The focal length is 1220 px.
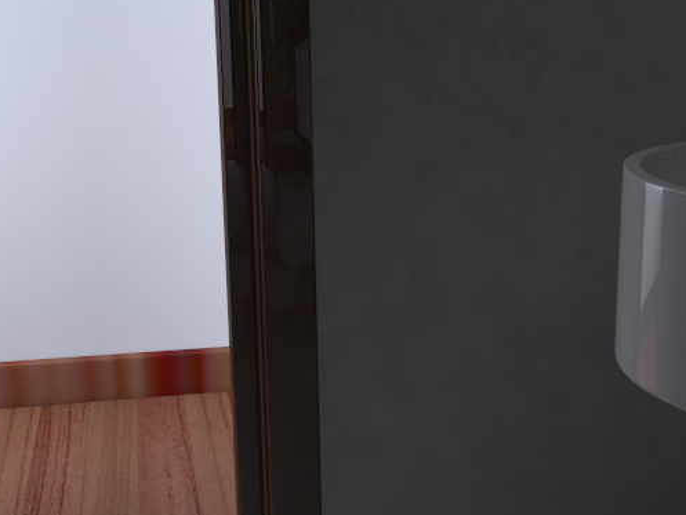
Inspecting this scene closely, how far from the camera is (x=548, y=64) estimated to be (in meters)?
1.38

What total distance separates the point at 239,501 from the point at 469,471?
29cm

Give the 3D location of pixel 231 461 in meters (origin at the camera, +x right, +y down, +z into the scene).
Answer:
(-0.24, 0.43, 2.62)

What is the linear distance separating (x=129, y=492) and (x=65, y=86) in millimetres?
948

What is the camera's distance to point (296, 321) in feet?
4.60

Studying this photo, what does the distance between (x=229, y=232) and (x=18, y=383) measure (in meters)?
1.67

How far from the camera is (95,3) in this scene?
282 cm

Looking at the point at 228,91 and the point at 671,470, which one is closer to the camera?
the point at 228,91

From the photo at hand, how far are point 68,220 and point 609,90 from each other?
1.79 meters

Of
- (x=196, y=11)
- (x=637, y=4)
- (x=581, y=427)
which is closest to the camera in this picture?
(x=637, y=4)

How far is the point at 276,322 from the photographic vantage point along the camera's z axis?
1.40 m

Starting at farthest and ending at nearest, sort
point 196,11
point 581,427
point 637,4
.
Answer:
1. point 196,11
2. point 581,427
3. point 637,4

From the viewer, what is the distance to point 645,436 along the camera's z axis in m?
1.51

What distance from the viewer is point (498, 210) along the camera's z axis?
4.64 feet

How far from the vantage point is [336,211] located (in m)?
1.38

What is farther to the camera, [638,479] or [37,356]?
[37,356]

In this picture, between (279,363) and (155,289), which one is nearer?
(279,363)

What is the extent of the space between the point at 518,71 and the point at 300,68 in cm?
25

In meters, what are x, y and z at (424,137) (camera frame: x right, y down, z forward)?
(0.09, -0.13, 1.38)

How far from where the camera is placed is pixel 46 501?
2450 millimetres

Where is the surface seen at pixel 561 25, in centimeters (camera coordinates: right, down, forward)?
(25, -26, 138)

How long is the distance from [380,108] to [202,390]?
179cm

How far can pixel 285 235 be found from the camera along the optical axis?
1377mm
